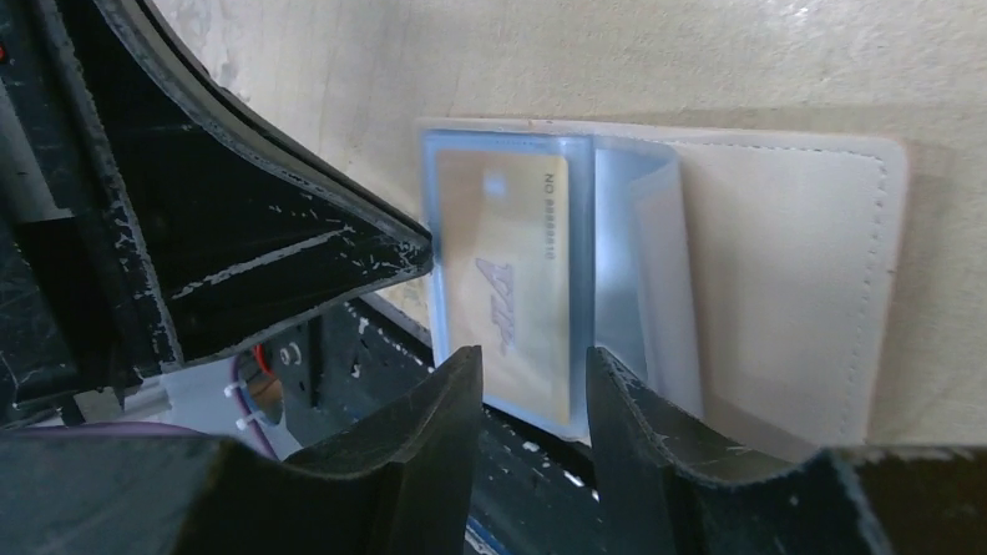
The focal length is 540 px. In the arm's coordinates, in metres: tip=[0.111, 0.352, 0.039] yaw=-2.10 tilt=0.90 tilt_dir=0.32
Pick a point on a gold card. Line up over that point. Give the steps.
Gold card: pixel (504, 188)
Where the gripper would land: (574, 344)
Offset right in the image ≈ -0.024 m
Offset up in the image ≈ 0.044 m
Image right, in the arm's axes = (cos(yaw), sin(yaw)) = (cos(-2.10), sin(-2.10)) = (-0.505, -0.863)
Image up, in the arm's axes = (-sin(yaw), cos(yaw)) = (0.863, -0.505)
Move = offset right · image right + offset up · image up = -0.024 · (-0.505, -0.863) + 0.044 · (0.863, -0.505) = (0.050, -0.002) m
Target = tip + move = (0.111, 0.352) + (0.050, -0.002) = (0.161, 0.350) m
Length of the move = √(0.050² + (-0.002)²) = 0.050 m
Lined up already (within 0.02 m)? 0.050 ≥ 0.02, so no
